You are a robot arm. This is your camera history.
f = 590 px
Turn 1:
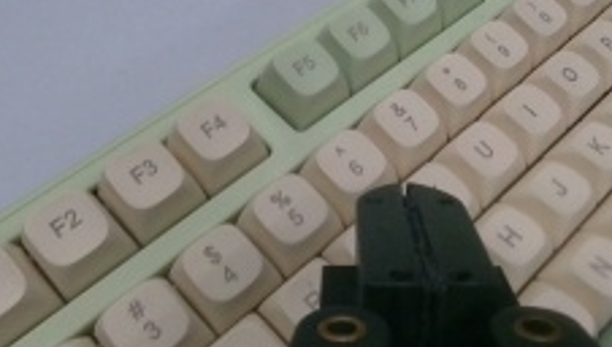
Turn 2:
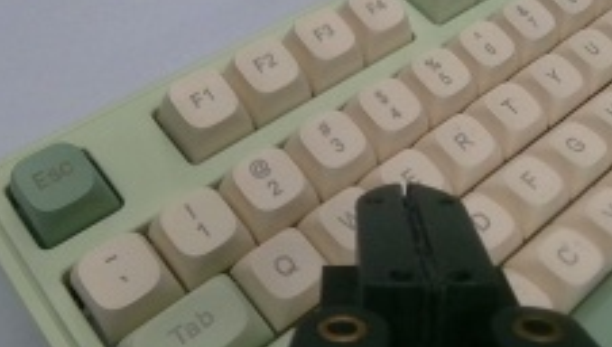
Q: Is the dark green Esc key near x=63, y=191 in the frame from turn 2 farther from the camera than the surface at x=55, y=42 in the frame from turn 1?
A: no
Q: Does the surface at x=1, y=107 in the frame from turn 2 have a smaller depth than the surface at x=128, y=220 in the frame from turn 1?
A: no
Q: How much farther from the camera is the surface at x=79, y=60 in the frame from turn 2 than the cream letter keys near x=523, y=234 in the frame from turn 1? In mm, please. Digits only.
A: 71
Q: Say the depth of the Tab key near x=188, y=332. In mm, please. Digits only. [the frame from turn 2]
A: 122
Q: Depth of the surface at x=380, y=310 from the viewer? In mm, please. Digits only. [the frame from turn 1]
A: 77
